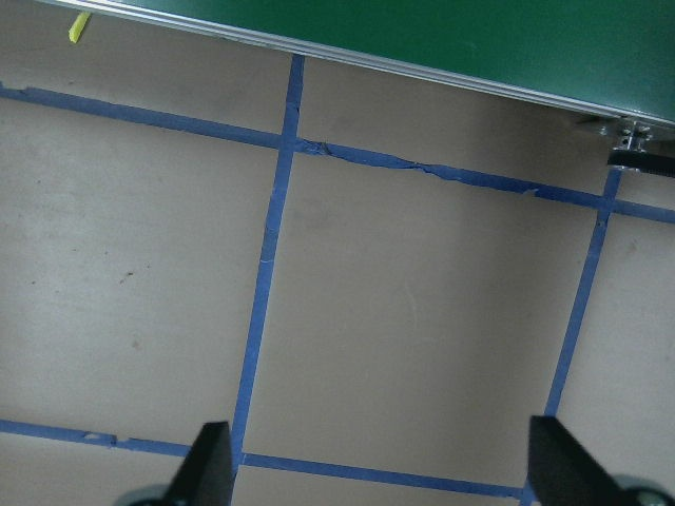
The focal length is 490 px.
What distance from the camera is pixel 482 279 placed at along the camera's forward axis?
1.217 ft

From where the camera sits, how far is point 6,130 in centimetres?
33.1

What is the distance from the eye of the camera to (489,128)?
35.2cm

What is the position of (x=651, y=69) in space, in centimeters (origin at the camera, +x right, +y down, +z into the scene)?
(18.0, -10.7, 28.2)

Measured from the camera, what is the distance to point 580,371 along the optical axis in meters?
0.389

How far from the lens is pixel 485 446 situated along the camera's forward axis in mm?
395

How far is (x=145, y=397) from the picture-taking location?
37.0 centimetres

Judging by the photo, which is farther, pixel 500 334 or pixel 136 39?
pixel 500 334

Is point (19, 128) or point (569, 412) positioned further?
point (569, 412)

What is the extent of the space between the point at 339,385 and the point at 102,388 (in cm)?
17.8

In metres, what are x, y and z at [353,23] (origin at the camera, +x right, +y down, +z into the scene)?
(0.007, -0.126, 0.268)

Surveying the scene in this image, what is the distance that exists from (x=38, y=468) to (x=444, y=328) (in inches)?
13.05

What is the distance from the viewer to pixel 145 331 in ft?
1.185

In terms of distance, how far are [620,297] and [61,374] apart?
1.415 feet

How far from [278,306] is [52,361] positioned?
17.3 cm

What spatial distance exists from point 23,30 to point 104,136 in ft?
0.277

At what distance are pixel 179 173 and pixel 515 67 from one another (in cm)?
22.8

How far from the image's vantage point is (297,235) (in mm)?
356

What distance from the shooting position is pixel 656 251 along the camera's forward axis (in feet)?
1.235

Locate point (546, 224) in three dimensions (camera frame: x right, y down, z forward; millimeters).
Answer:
(154, -21, 367)
